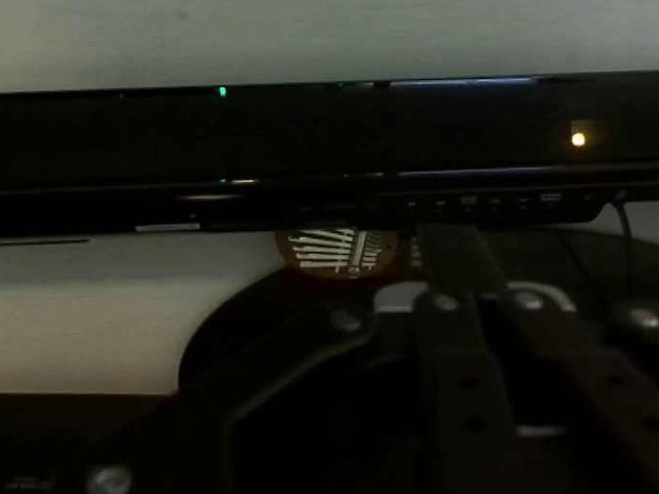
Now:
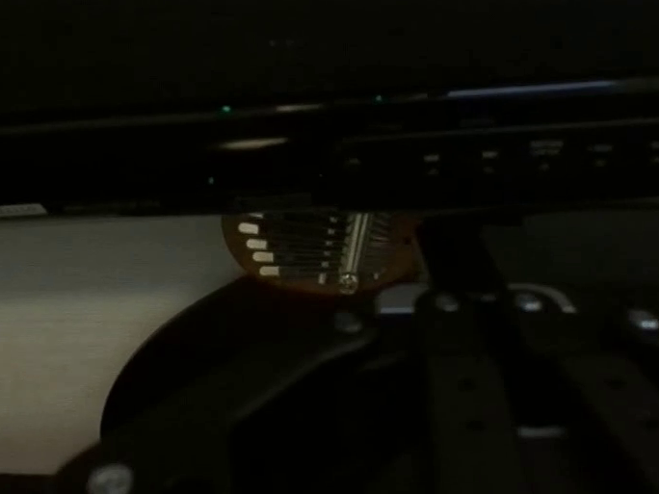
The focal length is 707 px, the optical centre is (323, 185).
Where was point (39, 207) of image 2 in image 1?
[198, 225]
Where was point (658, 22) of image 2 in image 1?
[523, 138]
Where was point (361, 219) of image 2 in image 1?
[364, 233]
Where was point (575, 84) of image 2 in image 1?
[482, 170]
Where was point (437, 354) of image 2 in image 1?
on the gripper
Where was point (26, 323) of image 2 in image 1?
[133, 299]
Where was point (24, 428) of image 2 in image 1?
[122, 372]
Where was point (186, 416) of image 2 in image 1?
on the gripper
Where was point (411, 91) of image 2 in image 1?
[402, 171]
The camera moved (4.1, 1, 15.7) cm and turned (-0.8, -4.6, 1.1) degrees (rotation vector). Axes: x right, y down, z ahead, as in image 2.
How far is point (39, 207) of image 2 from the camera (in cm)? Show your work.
Same point in image 1: (198, 225)
Lens distortion: small
With the camera's turn undone = (198, 225) rotated by (0.8, 4.6, -1.1) degrees = (257, 217)
Shift in x = 257 - 39 = 218 px
Pixels from centre = 257 - 323 = -66 px
Depth = (focal length · move right - pixels from centre · move ahead) / shift = (707 · 4.1 - (-66) · 15.7) / 218 = (2898.7 - (-1036.2)) / 218 = 3934.9 / 218 = 18.1 cm
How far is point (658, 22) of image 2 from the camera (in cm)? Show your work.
Same point in image 1: (523, 138)
Lens distortion: small
With the camera's turn undone = (523, 138) rotated by (0.8, 4.6, -1.1) degrees = (585, 122)
Shift in y = 122 - 22 = 100 px
Pixels from centre = 122 - 185 = -63 px
Depth = (focal length · move down - pixels from centre · move ahead) / shift = (707 · 1 - (-63) · 15.7) / 100 = (707 - (-989.1)) / 100 = 1696.1 / 100 = 17.0 cm
